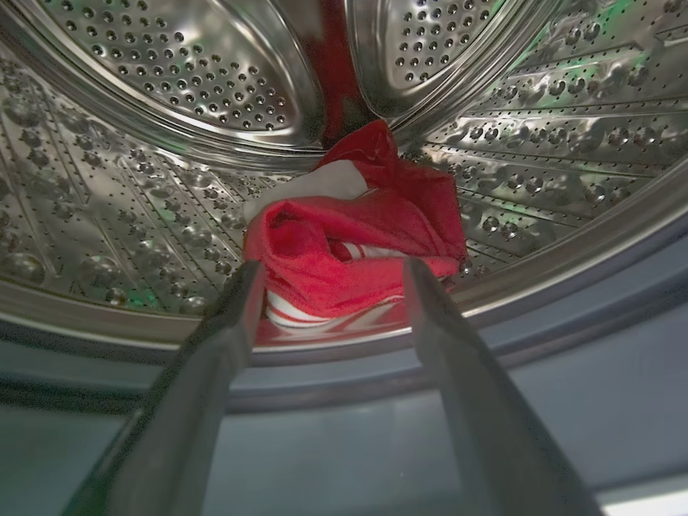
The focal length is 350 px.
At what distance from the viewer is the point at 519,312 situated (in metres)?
0.191

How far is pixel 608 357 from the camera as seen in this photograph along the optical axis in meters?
0.155

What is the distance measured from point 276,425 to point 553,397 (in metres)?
0.130

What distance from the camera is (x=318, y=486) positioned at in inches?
6.35

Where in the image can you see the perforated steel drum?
(170, 93)

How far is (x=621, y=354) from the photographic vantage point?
0.152m

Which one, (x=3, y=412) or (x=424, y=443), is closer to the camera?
(x=3, y=412)

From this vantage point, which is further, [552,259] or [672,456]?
[552,259]

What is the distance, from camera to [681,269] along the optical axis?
0.469 feet

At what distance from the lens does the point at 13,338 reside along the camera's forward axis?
5.05 inches

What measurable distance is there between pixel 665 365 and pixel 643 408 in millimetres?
19

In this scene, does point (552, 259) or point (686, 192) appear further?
point (552, 259)

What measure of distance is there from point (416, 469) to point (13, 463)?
15.6 cm

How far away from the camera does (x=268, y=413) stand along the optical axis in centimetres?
17.4

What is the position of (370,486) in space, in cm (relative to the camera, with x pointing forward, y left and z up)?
(16.3, -1.2, -10.5)

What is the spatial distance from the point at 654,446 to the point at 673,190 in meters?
0.110

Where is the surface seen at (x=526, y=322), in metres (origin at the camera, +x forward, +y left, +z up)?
(0.186, -0.095, -0.034)

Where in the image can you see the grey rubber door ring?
(600, 344)

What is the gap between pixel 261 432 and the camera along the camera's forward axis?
170mm
